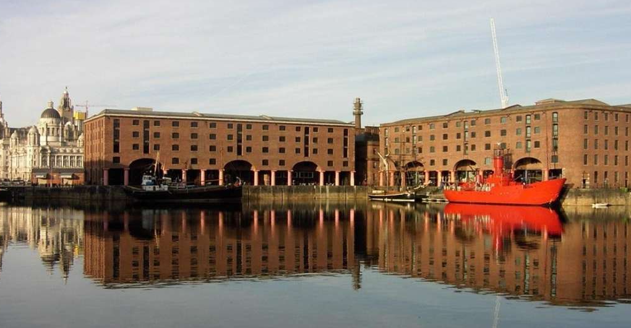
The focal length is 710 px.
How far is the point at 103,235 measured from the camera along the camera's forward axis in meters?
46.5

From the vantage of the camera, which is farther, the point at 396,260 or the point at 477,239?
the point at 477,239

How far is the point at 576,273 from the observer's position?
97.3ft

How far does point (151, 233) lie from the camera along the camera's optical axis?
4781 cm

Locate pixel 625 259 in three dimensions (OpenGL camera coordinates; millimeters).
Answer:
(14956, -4622, -34531)

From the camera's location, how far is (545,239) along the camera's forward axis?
45.0m

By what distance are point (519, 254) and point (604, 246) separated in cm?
783

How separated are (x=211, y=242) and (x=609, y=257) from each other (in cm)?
2162

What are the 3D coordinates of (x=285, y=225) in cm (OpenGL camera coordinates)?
(-242, -496, -5687)

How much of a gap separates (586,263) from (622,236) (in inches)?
672

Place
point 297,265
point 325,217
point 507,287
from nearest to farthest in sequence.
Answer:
point 507,287, point 297,265, point 325,217

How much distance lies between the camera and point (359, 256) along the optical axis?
3538 centimetres

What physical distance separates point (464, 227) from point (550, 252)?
725 inches

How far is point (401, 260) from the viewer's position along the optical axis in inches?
1334

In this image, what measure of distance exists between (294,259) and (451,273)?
800cm

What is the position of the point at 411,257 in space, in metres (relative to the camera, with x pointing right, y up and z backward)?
(4.75, -4.63, -35.28)

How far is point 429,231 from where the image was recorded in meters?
51.0

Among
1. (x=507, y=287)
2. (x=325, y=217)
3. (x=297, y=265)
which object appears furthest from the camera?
(x=325, y=217)

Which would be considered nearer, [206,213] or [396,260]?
[396,260]

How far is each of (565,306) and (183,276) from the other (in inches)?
561

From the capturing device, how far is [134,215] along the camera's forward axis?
71359 mm

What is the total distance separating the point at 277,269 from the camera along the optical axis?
30.5 m

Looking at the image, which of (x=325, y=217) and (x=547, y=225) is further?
(x=325, y=217)
